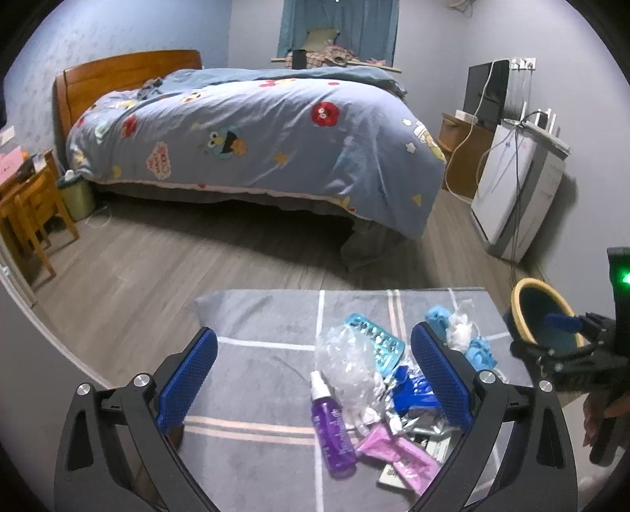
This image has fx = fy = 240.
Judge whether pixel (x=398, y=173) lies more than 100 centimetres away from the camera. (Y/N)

N

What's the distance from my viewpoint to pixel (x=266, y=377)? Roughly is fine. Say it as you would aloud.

twenty-eight centimetres

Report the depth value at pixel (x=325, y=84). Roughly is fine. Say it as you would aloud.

sixty centimetres

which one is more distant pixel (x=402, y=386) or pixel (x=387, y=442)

pixel (x=402, y=386)

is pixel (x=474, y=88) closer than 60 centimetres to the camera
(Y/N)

N

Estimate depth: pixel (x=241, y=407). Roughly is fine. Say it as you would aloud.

twenty-five centimetres

